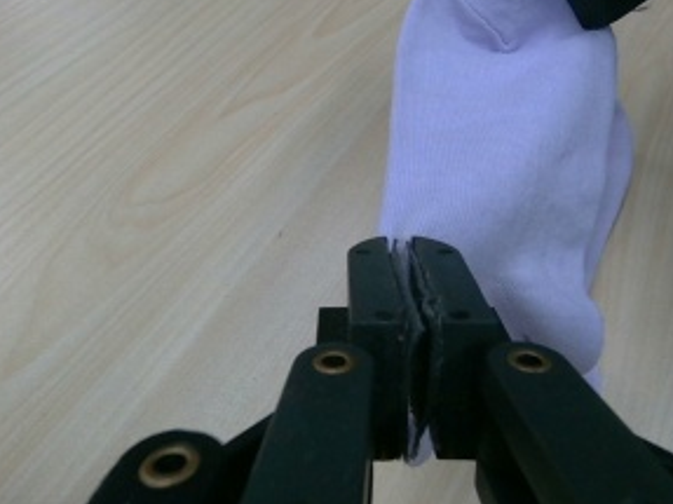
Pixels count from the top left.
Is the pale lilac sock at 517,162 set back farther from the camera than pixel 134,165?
No
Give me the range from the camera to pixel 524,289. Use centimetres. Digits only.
12.9
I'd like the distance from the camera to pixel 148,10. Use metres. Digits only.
0.327
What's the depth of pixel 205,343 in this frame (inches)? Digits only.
8.2
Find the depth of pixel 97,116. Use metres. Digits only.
0.276
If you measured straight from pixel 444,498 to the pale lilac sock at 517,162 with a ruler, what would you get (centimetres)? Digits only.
11.9
